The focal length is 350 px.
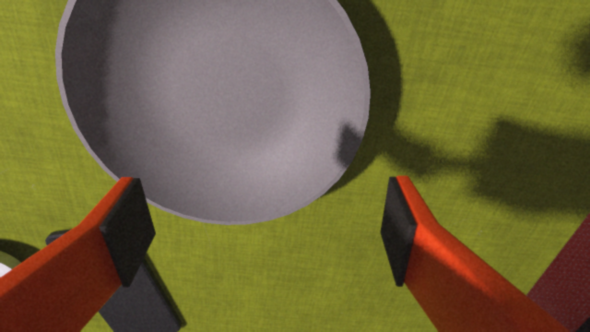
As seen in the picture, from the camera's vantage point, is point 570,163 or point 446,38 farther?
point 570,163

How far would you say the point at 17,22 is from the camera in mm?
208

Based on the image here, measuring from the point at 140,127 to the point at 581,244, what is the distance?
1668 mm

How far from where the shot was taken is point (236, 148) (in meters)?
0.25

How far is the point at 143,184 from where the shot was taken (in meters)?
0.23

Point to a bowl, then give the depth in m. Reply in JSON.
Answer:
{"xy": [216, 100], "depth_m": 0.230}

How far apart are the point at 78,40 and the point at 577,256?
176.4 centimetres

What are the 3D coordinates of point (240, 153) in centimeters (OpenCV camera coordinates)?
(-4.0, -0.9, 25.2)

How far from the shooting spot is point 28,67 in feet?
0.73

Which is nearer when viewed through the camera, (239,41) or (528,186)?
(239,41)

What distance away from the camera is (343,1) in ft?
0.66

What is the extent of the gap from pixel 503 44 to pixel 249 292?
0.965 ft

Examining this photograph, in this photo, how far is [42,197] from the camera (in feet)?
0.92

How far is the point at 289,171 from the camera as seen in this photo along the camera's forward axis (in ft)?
0.80

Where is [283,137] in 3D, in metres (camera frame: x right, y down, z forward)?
(-0.008, -0.020, 0.244)

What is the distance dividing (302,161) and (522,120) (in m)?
0.15

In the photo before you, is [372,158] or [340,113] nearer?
[340,113]

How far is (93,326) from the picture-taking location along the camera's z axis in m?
0.38
